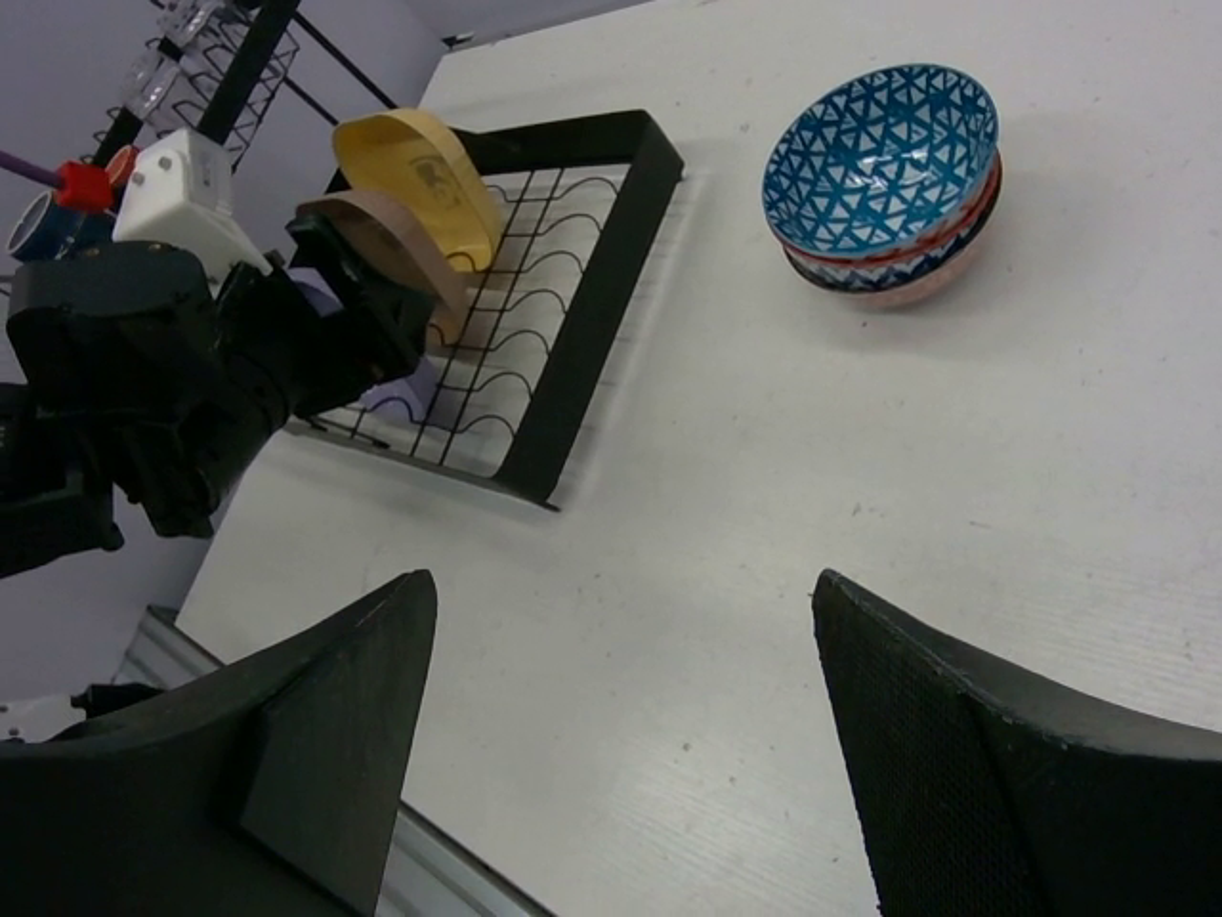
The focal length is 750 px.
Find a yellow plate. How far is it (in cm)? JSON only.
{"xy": [401, 153], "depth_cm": 62.3}
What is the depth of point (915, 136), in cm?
40.9
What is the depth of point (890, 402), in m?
0.417
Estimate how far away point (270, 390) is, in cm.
38.0
